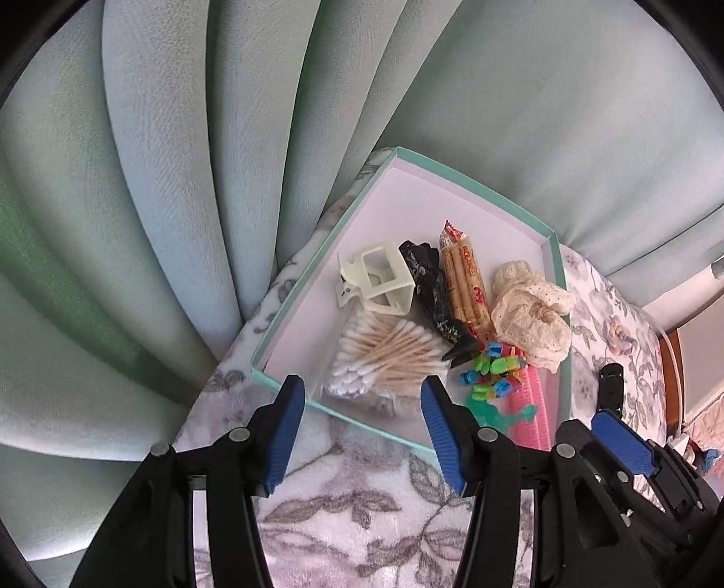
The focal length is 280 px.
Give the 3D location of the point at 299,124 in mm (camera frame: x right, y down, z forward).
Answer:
(-38, -116, 148)

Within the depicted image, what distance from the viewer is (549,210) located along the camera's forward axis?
293 mm

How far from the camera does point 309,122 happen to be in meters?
0.146

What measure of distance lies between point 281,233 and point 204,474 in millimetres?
195

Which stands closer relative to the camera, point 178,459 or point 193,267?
point 178,459

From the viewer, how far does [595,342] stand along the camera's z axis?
27.1 centimetres

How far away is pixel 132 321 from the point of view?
0.139 metres

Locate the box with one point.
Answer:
(290, 316)

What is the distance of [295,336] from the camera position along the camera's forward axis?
0.194m

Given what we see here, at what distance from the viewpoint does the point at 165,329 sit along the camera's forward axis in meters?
0.165

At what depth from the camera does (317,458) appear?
0.511ft

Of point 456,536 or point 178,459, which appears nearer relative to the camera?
point 178,459

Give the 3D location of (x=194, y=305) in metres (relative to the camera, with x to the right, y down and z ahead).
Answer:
(-0.105, -0.001, 0.156)

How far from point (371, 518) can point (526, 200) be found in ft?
1.242

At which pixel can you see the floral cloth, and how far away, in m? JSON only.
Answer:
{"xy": [352, 506], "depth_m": 0.143}

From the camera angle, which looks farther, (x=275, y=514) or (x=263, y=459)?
(x=275, y=514)

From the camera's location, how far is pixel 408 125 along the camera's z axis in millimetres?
295

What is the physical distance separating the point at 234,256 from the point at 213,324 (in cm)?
5.4

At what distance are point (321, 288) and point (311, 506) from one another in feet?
0.521
